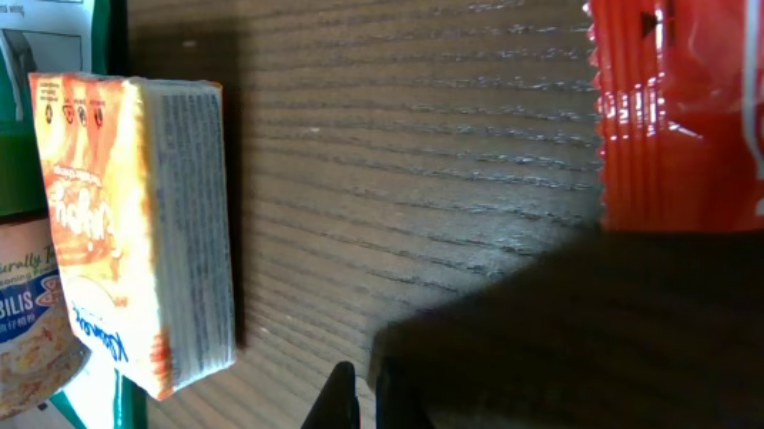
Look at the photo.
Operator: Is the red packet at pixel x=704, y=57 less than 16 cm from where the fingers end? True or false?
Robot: true
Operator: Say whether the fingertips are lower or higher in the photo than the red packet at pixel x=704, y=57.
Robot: lower
